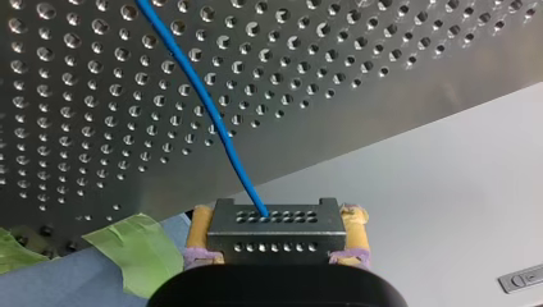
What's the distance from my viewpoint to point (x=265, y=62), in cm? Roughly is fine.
The depth is 26 centimetres.
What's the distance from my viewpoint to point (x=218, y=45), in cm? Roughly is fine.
The depth is 24 centimetres.
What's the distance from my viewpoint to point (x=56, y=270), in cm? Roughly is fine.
The depth is 42 centimetres.
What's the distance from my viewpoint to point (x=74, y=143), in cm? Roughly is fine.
The depth is 29 centimetres.
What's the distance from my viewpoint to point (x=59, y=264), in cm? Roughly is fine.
The depth is 42 centimetres.
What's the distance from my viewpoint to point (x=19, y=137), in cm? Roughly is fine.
The depth is 28 centimetres.
